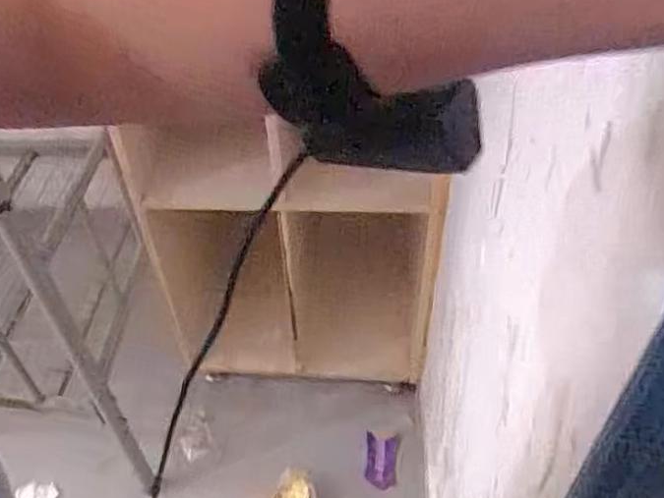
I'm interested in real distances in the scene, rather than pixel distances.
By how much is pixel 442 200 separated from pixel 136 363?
87.4 centimetres

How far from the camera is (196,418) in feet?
5.497

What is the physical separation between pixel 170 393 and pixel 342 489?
18.85 inches

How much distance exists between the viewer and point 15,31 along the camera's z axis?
0.260m

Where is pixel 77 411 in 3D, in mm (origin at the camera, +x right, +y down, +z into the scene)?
(-522, 333, 1267)

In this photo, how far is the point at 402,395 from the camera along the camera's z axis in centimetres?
167.2

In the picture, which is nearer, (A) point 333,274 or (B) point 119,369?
(A) point 333,274

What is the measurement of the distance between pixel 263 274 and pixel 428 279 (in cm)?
36.9

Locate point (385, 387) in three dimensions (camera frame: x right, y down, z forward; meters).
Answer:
(0.139, 0.368, 1.709)

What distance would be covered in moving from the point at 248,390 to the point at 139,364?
320 mm

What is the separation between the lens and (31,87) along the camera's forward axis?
277 mm

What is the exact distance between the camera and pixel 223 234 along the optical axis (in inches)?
51.04

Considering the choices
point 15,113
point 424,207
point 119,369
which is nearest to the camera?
point 15,113

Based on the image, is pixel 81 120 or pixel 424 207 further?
pixel 424 207

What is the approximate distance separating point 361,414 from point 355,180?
0.719 meters

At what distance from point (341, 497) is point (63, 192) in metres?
1.255

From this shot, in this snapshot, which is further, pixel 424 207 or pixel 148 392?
pixel 148 392

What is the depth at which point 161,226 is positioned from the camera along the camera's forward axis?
51.75 inches

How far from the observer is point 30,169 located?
6.313ft

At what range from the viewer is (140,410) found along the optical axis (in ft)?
5.204

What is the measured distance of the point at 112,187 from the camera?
6.404 feet

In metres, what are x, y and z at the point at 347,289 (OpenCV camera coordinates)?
(0.034, 0.090, 1.429)

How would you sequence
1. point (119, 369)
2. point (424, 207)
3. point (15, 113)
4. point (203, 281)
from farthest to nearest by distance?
1. point (119, 369)
2. point (203, 281)
3. point (424, 207)
4. point (15, 113)
